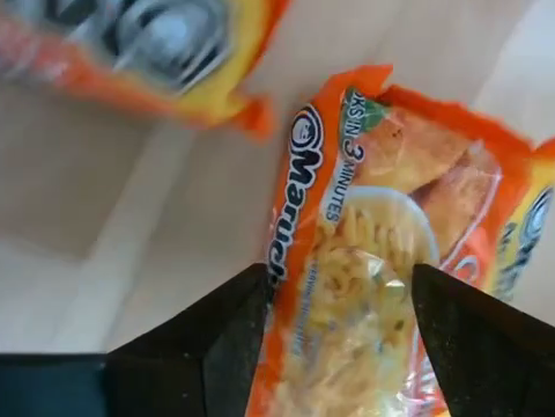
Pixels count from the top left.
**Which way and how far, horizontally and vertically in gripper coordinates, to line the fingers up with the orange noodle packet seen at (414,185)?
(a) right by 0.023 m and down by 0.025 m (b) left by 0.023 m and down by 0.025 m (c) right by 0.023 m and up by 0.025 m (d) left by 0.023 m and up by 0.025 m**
c

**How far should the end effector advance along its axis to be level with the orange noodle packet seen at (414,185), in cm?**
1.2 cm

